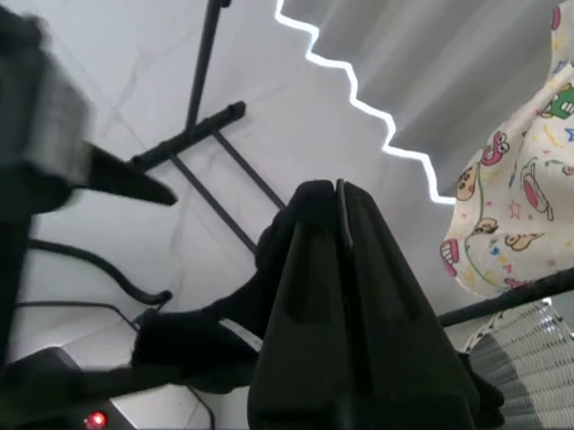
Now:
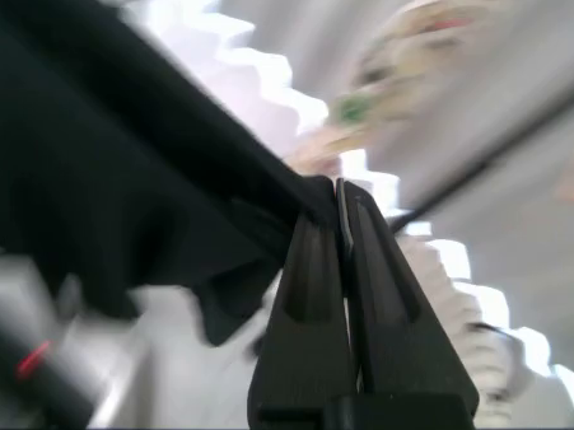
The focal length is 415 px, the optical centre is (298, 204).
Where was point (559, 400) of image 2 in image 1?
out of view
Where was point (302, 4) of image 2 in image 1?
[381, 9]
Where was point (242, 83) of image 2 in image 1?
[308, 93]
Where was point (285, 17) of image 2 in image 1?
[361, 22]
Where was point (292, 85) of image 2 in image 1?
[361, 97]
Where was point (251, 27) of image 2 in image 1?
[320, 32]
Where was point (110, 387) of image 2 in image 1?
out of view
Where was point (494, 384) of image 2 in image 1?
out of view
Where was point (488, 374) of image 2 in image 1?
out of view
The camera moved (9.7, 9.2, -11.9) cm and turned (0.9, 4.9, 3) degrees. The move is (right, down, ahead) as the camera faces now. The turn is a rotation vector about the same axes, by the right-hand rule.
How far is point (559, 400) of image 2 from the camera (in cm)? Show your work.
Match in image 1: out of view, so can't triangulate
Depth by eye ≈ 140.9 cm
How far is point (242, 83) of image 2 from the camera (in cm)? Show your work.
Match in image 1: (308, 93)
Lens distortion: small
Without the rotation = (308, 93) rotated by (-0.9, -4.9, -3) degrees = (267, 100)
Shift in x = 267 − 242 = 25 px
Pixels from centre = 267 − 298 = -31 px
Depth = (focal length × move right − pixels from centre × move ahead) / shift = (415 × 9.7 − (-31) × (-11.9)) / 25 = (4025.5 − 368.9) / 25 = 3656.6 / 25 = 146.3 cm
